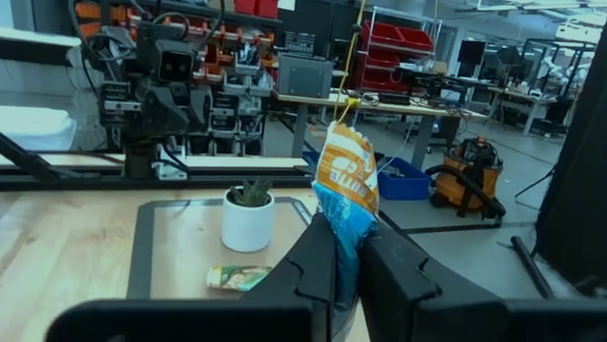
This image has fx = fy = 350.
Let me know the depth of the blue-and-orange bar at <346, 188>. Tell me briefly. About 0.09 m from the camera.
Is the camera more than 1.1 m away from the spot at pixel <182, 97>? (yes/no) no
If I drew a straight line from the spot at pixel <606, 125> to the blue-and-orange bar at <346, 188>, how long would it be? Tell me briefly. About 2.50 m, straight-line.
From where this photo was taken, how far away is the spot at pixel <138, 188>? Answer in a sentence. The spot at pixel <138, 188> sits about 0.65 m away.
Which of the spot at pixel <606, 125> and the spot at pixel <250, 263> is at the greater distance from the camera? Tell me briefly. The spot at pixel <606, 125>, I'd say.
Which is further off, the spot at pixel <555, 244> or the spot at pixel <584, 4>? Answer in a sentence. The spot at pixel <584, 4> is the more distant one.
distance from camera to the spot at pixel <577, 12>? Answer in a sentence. The spot at pixel <577, 12> sits about 5.14 m away.
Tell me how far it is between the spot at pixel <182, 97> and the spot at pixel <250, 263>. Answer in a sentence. That's roughly 0.25 m.
